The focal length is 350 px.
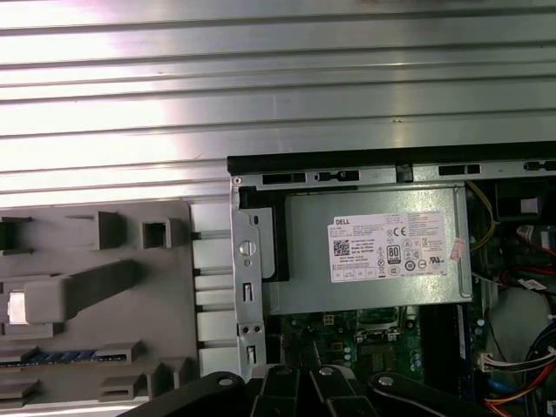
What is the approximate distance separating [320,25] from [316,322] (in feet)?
1.082

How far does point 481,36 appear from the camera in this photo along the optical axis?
397mm

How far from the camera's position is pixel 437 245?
0.742 ft

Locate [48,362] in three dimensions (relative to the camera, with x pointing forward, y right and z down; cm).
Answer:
(34.0, -23.0, 15.5)

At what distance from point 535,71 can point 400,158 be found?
12.30 inches

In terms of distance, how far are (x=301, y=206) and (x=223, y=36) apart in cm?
26.7

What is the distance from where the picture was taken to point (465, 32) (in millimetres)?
397

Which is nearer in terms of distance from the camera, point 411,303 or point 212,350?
point 411,303

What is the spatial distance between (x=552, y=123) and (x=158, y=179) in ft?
1.489

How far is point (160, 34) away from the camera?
38.9 cm

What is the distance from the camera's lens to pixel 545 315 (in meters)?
0.381

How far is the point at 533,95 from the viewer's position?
1.299 feet

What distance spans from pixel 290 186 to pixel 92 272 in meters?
0.190

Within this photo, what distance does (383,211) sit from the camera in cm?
22.6

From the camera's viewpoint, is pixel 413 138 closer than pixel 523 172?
No

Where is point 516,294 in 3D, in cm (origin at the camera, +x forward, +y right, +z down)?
(38.1, 26.6, 9.6)

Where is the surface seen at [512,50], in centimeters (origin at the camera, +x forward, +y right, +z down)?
(39.8, 27.1, -18.3)

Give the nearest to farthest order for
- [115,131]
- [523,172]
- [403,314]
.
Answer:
[523,172] → [403,314] → [115,131]

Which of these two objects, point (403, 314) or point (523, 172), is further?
point (403, 314)

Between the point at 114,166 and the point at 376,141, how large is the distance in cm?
29.5

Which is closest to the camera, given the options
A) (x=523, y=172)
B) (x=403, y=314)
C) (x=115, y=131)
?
(x=523, y=172)

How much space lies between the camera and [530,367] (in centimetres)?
32.0

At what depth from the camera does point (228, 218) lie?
382 mm
